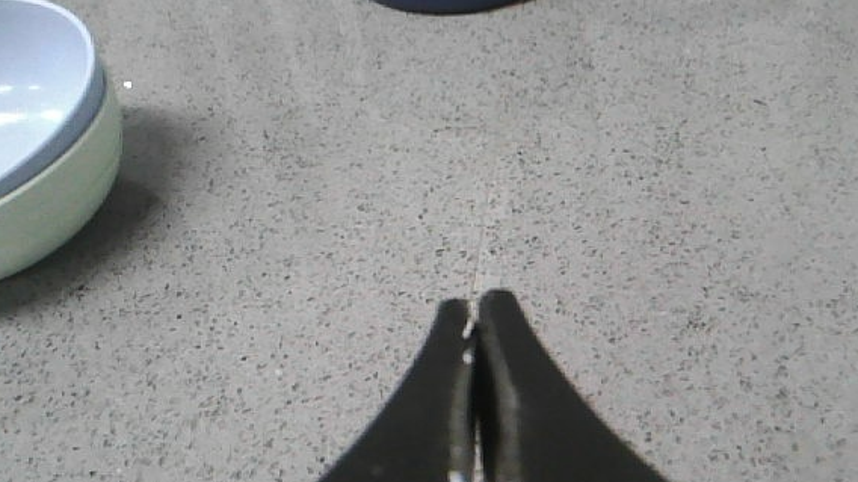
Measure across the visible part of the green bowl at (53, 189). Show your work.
Real size ≈ 11.0 cm
Opposite edges: (57, 5), (57, 248)
Size in the image = 248 − 5 = 243 px
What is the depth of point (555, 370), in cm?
8.9
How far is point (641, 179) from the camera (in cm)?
32.6
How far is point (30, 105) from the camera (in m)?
0.37
